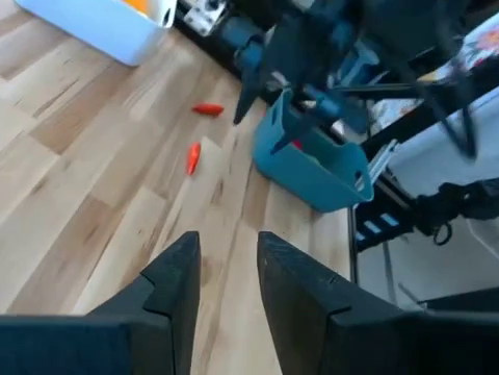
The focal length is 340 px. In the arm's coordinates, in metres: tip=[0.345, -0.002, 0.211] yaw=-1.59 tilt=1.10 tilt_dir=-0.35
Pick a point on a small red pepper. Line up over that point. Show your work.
Small red pepper: pixel (205, 108)
Going straight down, the gripper lands at: (60, 362)
Error right in the image ~ 0.124 m
Error up in the image ~ 0.365 m
Image right, in the arm's axes = (cos(yaw), sin(yaw)) = (cos(-1.59), sin(-1.59)) = (-0.019, -1.000)
Image up, in the arm's axes = (-sin(yaw), cos(yaw)) = (1.000, -0.019)
Move = error right * image right + error up * image up = 0.124 * (-0.019, -1.000) + 0.365 * (1.000, -0.019) = (0.363, -0.131) m
Target = tip + move = (0.345, -0.002) + (0.363, -0.131) = (0.708, -0.133) m
Distance to move = sqrt(0.363**2 + (-0.131)**2) = 0.386 m
Lined up before moving (within 0.02 m)? 0.386 >= 0.02, so no
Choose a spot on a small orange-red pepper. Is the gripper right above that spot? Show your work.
Small orange-red pepper: pixel (195, 147)
Going straight down, the gripper lands at: (60, 362)
Error right in the image ~ 0.112 m
Error up in the image ~ 0.281 m
Image right, in the arm's axes = (cos(yaw), sin(yaw)) = (cos(-1.59), sin(-1.59)) = (-0.019, -1.000)
Image up, in the arm's axes = (-sin(yaw), cos(yaw)) = (1.000, -0.019)
Move = error right * image right + error up * image up = 0.112 * (-0.019, -1.000) + 0.281 * (1.000, -0.019) = (0.279, -0.117) m
Target = tip + move = (0.345, -0.002) + (0.279, -0.117) = (0.624, -0.119) m
Distance to move = sqrt(0.279**2 + (-0.117)**2) = 0.303 m
Lined up (within 0.02 m)? 0.303 >= 0.02, so no
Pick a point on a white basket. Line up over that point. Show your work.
White basket: pixel (106, 22)
Going straight down, the gripper lands at: (60, 362)
Error right in the image ~ -0.053 m (measured parallel to the ground, though from here the point appears right of the landing spot)
Error up in the image ~ 0.372 m
Image right, in the arm's axes = (cos(yaw), sin(yaw)) = (cos(-1.59), sin(-1.59)) = (-0.019, -1.000)
Image up, in the arm's axes = (-sin(yaw), cos(yaw)) = (1.000, -0.019)
Move = error right * image right + error up * image up = -0.053 * (-0.019, -1.000) + 0.372 * (1.000, -0.019) = (0.373, 0.046) m
Target = tip + move = (0.345, -0.002) + (0.373, 0.046) = (0.718, 0.044) m
Distance to move = sqrt(0.373**2 + 0.046**2) = 0.376 m
Lined up before moving (within 0.02 m)? 0.376 >= 0.02, so no
